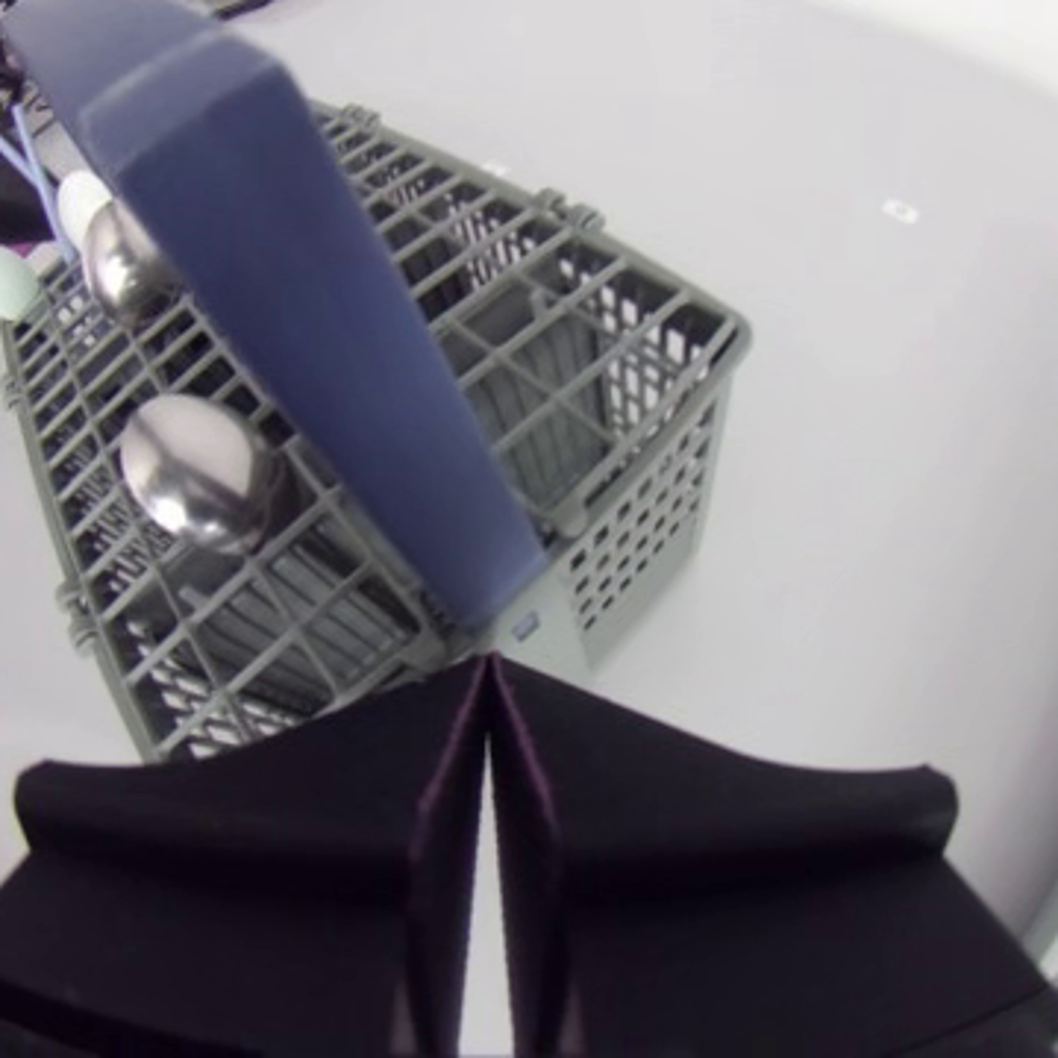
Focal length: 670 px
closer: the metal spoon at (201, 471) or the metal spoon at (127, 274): The metal spoon at (201, 471)
